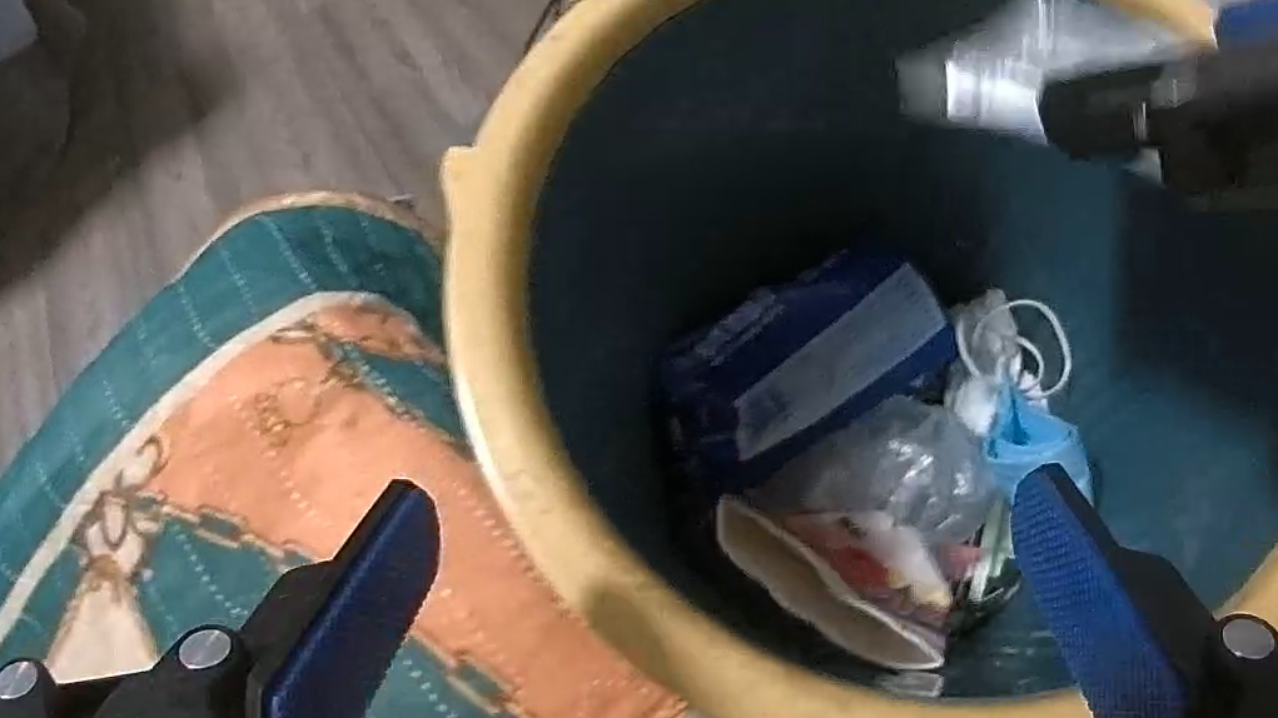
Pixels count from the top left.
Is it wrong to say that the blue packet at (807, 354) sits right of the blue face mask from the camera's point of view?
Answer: yes
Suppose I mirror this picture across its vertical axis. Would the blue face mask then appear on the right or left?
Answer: left
